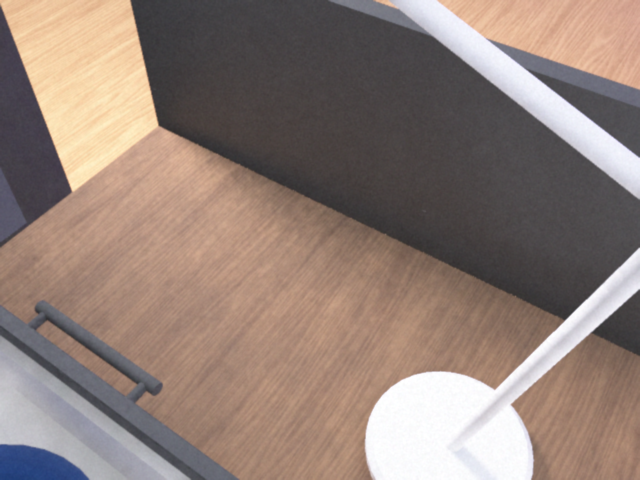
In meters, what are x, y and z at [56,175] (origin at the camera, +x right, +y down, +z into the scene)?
(-0.403, -0.099, 1.018)

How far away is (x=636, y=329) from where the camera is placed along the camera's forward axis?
0.568m

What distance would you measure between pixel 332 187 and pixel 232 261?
0.128 metres

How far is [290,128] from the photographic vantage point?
0.656m

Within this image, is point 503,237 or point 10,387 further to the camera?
point 503,237

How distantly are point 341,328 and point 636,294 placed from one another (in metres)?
0.246

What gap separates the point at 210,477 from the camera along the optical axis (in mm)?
380

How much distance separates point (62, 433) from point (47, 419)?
1.8cm

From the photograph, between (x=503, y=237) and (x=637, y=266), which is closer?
(x=637, y=266)

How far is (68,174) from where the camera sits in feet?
6.052

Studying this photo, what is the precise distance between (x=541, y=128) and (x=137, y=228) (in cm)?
39.4

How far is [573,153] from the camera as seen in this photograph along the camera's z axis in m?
0.492

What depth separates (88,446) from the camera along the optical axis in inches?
19.53

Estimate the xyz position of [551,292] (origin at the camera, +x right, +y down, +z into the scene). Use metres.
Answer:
(0.208, 0.047, 0.597)

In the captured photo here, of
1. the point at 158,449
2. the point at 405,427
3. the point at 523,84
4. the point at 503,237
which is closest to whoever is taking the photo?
the point at 523,84

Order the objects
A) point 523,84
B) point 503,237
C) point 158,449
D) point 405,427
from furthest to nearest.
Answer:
point 503,237, point 405,427, point 158,449, point 523,84

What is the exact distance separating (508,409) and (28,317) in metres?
0.419

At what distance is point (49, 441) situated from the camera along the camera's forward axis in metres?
0.502

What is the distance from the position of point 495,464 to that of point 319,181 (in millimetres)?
325

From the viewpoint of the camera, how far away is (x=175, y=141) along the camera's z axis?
754 millimetres

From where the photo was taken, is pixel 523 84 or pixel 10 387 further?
pixel 10 387

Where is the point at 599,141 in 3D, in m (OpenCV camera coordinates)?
(0.110, -0.039, 0.262)

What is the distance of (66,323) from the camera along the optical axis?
505mm
